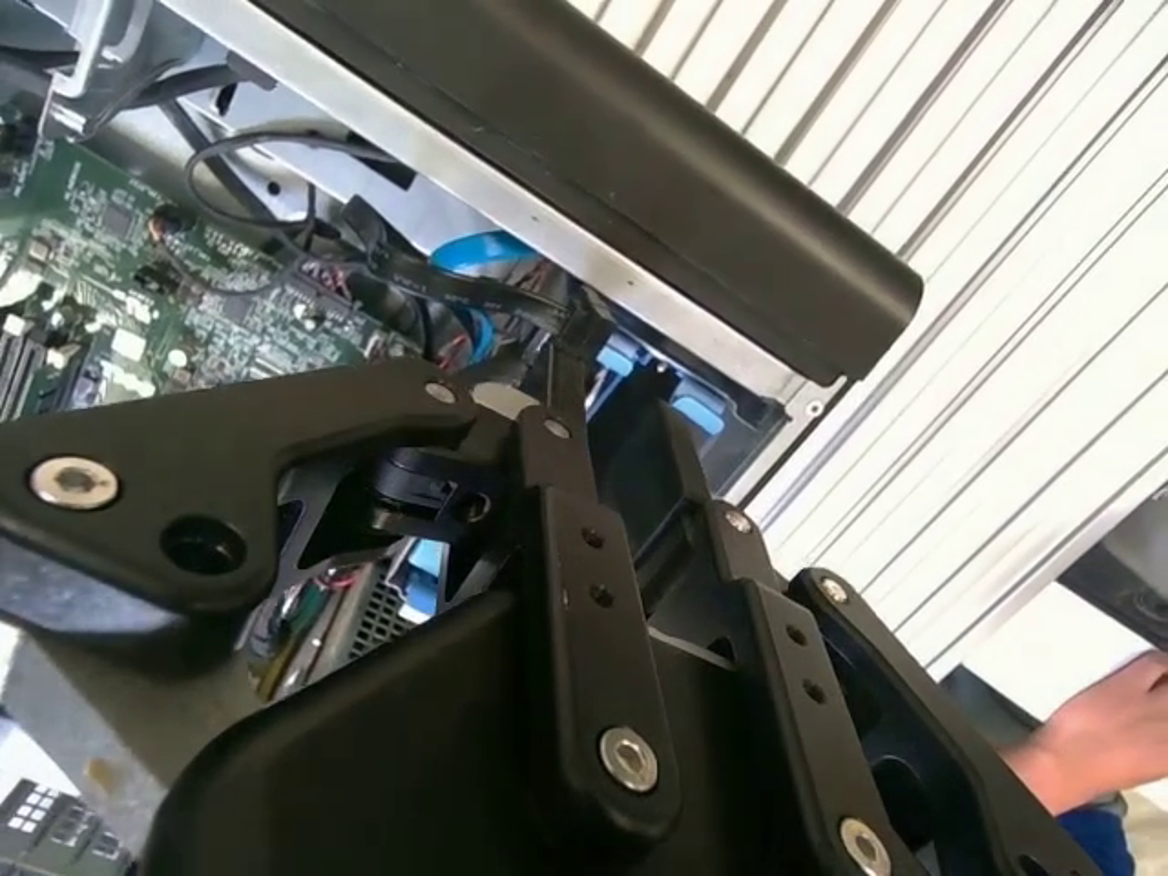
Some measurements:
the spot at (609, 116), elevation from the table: 6.8 inches
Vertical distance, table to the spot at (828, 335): 6.7 inches
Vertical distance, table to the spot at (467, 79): 6.8 inches
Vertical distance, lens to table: 13.7 inches
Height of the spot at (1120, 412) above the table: 0.0 inches
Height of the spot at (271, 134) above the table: 4.2 inches
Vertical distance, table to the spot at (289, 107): 4.1 inches
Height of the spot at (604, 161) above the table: 6.8 inches
